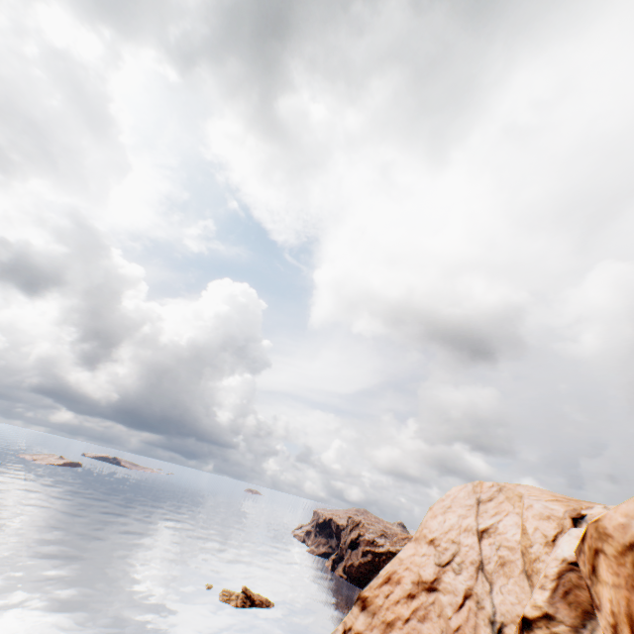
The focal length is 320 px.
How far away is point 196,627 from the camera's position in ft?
153

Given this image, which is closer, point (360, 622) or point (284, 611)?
point (360, 622)

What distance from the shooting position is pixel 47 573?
51.2 metres

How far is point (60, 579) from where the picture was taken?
50.5 m

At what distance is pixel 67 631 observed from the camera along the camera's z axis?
38.5 m

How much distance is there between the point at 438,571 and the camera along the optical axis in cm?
3756

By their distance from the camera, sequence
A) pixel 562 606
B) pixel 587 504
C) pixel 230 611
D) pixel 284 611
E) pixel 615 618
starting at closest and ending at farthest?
pixel 615 618 < pixel 562 606 < pixel 587 504 < pixel 230 611 < pixel 284 611

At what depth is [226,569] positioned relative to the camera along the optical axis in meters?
74.1

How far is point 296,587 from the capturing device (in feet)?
241

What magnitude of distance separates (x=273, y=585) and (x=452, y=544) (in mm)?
53068

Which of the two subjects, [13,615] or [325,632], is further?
[325,632]

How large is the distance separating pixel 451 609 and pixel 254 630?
3468cm

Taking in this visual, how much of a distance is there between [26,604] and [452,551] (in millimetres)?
55351

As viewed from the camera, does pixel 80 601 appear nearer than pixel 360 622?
No

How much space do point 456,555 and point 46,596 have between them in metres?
56.1

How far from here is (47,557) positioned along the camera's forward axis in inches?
2235

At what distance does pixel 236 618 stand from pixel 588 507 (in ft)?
182

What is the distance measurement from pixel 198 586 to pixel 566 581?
68871 mm

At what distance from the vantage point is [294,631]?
5284cm

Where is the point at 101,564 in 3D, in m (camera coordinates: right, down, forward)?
(-40.61, 46.59, 59.75)

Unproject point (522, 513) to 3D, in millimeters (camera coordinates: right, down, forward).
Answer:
(21094, 20180, 32531)

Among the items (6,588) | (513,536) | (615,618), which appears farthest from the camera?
(6,588)

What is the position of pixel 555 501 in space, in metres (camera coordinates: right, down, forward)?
(22.65, 17.57, 30.14)
